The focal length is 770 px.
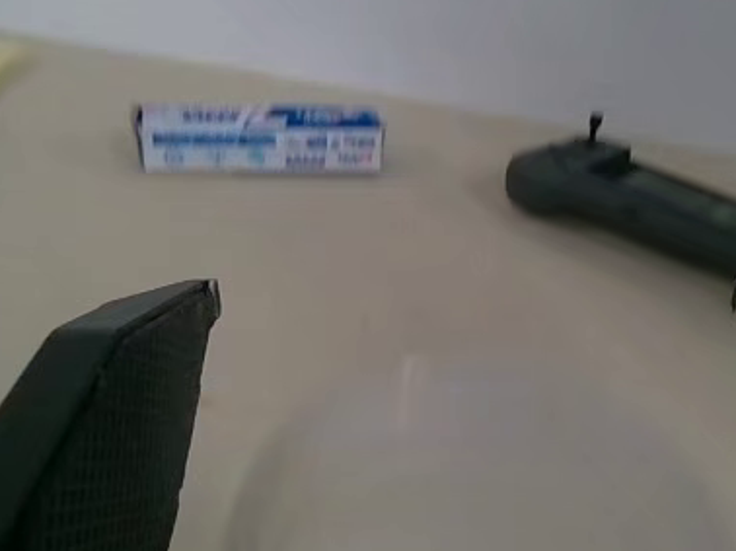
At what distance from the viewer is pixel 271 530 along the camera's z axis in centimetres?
27.4

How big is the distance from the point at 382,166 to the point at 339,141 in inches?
1.74

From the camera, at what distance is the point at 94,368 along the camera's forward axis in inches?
2.79

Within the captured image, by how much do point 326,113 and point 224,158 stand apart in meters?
0.073

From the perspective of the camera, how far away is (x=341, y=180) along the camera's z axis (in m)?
0.523

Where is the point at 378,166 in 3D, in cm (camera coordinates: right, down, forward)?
(0.8, -7.4, 52.7)

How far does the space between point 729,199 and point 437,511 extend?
31.2 cm

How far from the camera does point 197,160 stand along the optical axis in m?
0.508

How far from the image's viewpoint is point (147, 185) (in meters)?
0.492

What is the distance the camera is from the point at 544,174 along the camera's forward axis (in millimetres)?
474

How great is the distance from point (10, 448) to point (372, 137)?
0.471 m

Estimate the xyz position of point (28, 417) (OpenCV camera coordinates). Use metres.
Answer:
(-0.028, 0.012, 0.066)

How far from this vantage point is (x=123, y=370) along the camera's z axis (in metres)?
0.074

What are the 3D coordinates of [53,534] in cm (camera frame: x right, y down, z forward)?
(-2.4, 2.0, 6.3)

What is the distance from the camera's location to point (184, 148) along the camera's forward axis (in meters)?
0.504

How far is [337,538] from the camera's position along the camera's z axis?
272 millimetres
